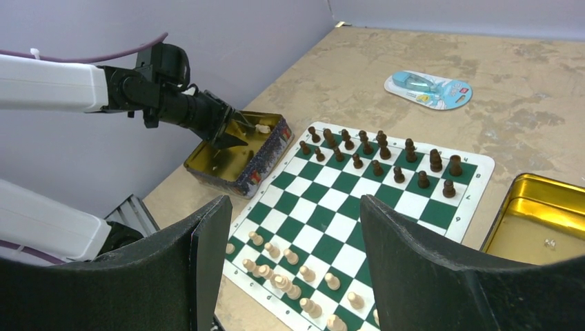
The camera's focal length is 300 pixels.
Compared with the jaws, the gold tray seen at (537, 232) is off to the right.
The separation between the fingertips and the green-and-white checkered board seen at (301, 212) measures 34 centimetres.
